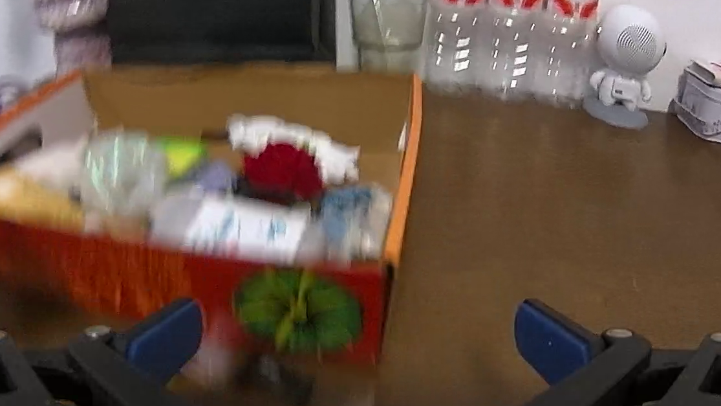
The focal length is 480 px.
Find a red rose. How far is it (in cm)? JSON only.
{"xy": [284, 169], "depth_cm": 31.7}
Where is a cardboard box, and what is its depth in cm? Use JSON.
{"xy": [107, 275], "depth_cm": 21.4}
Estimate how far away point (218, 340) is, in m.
0.227
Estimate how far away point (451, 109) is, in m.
0.512
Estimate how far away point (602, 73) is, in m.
0.504
